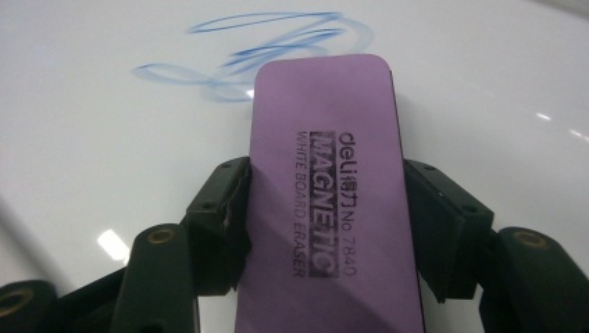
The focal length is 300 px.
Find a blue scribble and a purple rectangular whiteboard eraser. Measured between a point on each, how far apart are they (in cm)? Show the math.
Blue scribble: pixel (228, 85), depth: about 15.0 cm
Purple rectangular whiteboard eraser: pixel (328, 282), depth: about 7.7 cm
Gap across the image: about 8.2 cm
Depth gap = 15.0 - 7.7 = 7.3 cm
Straight-line distance = sqrt(gap across the image^2 + depth gap^2) = sqrt(8.2^2 + 7.3^2) = 11.0 cm
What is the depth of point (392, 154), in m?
0.09
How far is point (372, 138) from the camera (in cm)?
8.8
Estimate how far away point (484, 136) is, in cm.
12.7
